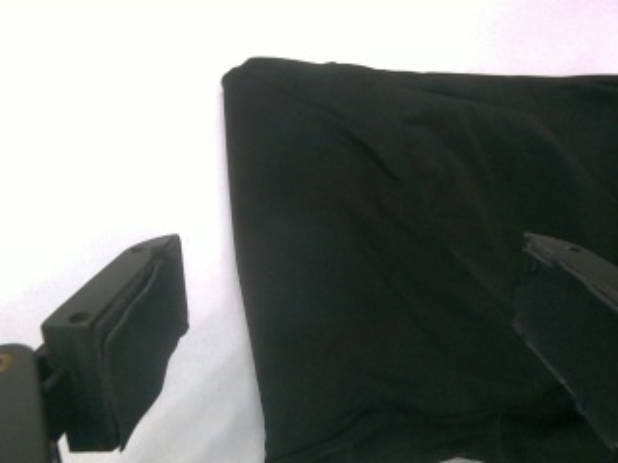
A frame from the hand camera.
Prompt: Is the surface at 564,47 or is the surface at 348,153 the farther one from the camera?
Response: The surface at 564,47, it's more distant.

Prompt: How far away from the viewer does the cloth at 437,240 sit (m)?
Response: I'd estimate 0.202 metres.

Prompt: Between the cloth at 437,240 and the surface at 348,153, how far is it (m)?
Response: Close to 0.064 metres.

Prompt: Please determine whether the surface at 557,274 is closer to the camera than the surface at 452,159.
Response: yes

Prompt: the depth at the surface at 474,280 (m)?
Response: I'd say 0.194 metres.

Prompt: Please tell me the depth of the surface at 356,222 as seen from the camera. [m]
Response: I'd estimate 0.200 metres.

